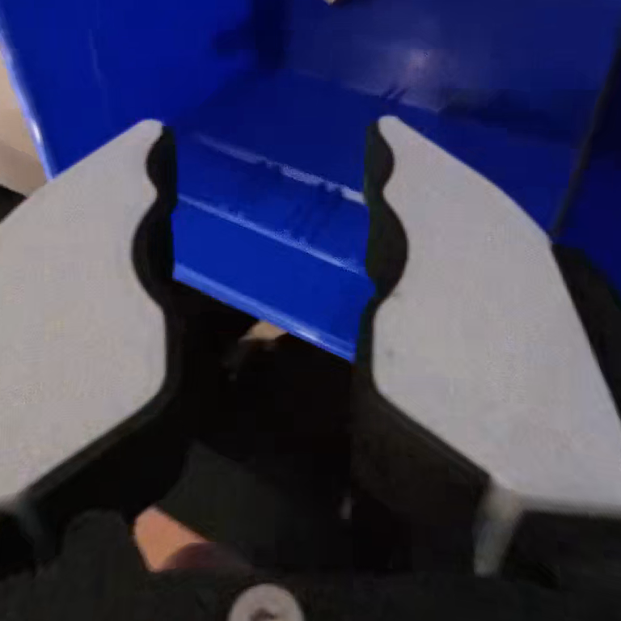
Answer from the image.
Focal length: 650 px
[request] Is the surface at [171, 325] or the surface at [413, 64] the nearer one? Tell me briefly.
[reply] the surface at [171, 325]
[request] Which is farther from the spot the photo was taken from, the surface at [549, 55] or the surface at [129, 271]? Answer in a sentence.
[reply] It would be the surface at [549, 55].
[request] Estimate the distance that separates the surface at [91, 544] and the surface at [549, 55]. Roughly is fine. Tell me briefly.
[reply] Looks like 19 centimeters.
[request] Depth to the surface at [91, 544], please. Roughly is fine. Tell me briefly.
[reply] Maybe 6 centimeters.
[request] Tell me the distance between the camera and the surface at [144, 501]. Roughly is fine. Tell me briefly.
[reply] Approximately 8 centimeters.
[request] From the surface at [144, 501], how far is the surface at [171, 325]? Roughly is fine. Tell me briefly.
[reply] Just about 2 centimeters.
